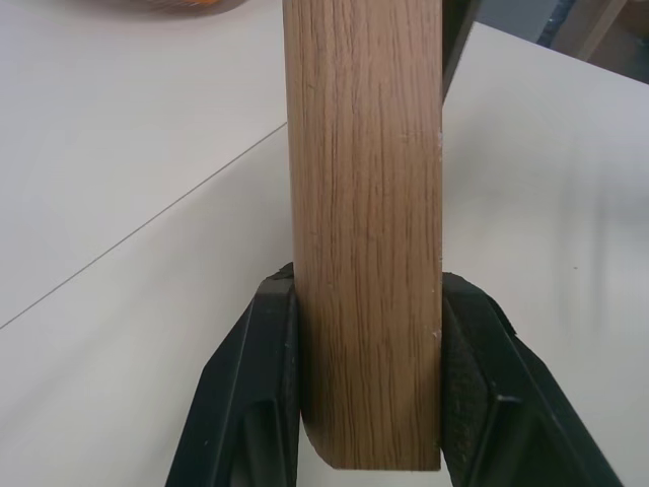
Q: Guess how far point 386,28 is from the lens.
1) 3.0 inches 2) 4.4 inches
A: 1) 3.0 inches
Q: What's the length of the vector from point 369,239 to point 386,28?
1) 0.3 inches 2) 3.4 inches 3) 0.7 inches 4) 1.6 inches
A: 4) 1.6 inches
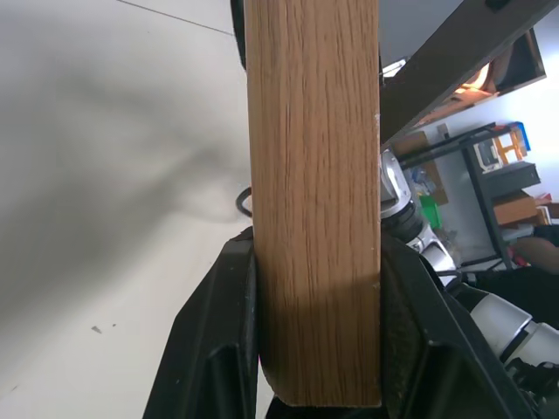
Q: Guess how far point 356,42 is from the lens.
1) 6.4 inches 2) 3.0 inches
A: 2) 3.0 inches
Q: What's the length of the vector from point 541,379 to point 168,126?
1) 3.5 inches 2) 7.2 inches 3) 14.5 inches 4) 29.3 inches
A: 3) 14.5 inches
